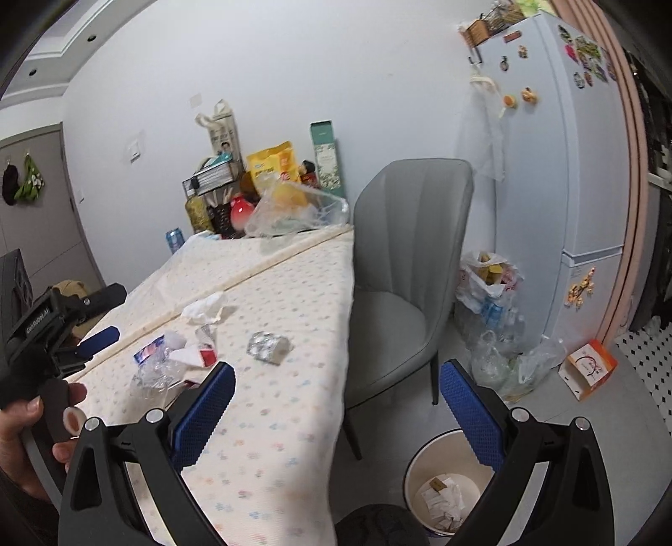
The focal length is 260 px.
checking depth order, the surface at 198,399 or the surface at 185,156 nearer the camera? the surface at 198,399
Find the distance between the surface at 329,89 and the camera. Report lengths in cm. 85.9 centimeters
Camera-to-surface at 409,264 range (cm)? 81.7 centimeters
Is the surface at 371,152 in excess of 40 centimeters from the lens? yes
